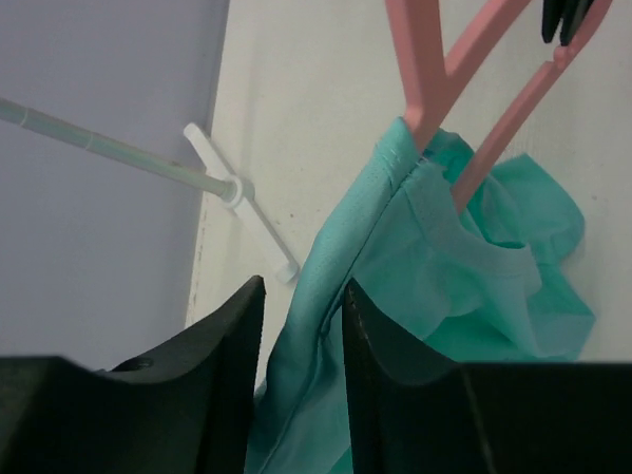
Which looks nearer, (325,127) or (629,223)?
(629,223)

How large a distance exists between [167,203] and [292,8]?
15.57 inches

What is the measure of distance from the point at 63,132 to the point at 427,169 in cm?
43.9

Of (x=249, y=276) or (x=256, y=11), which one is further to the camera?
(x=256, y=11)

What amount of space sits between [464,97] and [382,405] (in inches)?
19.56

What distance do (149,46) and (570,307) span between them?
72.6 centimetres

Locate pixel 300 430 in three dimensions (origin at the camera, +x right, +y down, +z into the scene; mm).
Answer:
(-5, 67, 142)

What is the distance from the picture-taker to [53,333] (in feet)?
1.943

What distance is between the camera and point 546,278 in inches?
15.04

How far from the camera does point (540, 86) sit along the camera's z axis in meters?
0.237

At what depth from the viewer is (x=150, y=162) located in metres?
0.531

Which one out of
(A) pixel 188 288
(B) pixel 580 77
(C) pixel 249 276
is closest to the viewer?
(B) pixel 580 77

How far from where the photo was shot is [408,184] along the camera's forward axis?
14.2cm

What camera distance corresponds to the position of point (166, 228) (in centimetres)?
73.2

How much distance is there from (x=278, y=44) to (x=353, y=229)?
2.116ft

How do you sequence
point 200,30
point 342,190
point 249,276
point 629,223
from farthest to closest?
point 200,30 > point 249,276 > point 342,190 > point 629,223

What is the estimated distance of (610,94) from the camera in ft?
1.325

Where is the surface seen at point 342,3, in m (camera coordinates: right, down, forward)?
(0.040, -0.355, 0.621)

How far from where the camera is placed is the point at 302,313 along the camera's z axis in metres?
0.134

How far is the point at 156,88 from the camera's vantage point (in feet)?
2.336

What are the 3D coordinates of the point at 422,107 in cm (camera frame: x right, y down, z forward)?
(3.5, -4.2, 13.4)

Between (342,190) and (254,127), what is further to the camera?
(254,127)

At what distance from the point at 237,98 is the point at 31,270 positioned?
419mm
